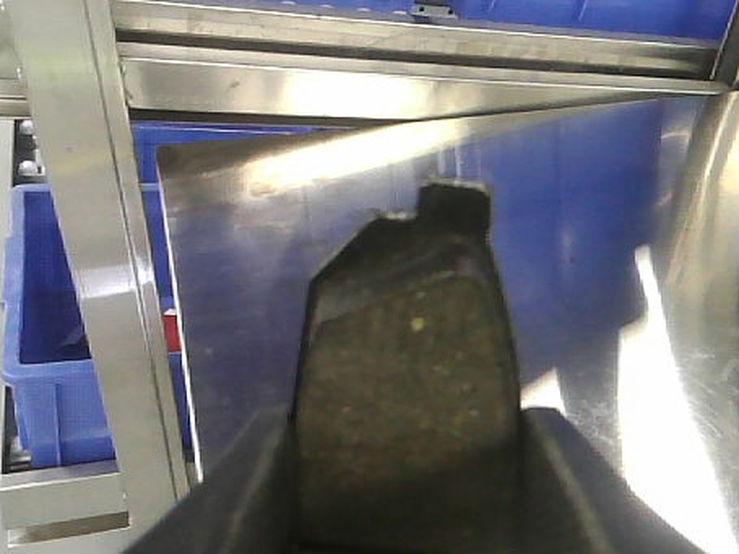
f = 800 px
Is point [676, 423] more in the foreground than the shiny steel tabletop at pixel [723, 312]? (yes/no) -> yes
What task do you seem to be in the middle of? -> I seem to be handling items around a metal frame with plastic bins, perhaps picking or sorting them.
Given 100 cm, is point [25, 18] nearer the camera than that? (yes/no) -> yes
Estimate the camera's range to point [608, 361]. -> about 45.6 cm
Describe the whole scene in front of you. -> A dark, brownish object with a jagged top is in the foreground between two blurry dark gripper fingers. Behind it is a shiny, sloping metal sheet with bright reflections, set against a silvery metal frame. Blue plastic bins are visible on the left and along the top, and a small bit of something red shows near the frame on the left.
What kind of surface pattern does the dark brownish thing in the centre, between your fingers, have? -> Mottled, with small lighter specks
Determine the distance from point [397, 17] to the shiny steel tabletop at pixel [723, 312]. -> about 36.1 cm
